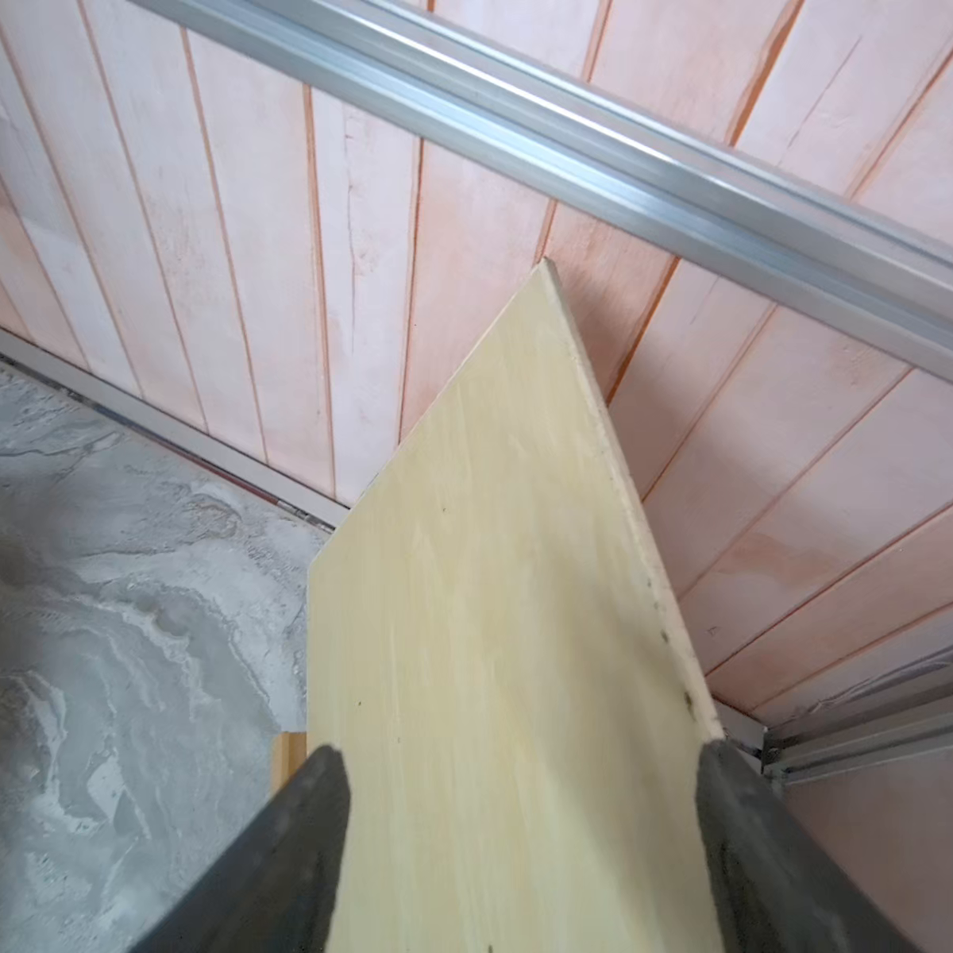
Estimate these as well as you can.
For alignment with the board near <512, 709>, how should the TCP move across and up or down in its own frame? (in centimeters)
0.8 to the left, then 7.5 down
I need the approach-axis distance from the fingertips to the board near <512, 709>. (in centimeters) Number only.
7.8
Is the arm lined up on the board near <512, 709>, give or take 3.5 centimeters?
no
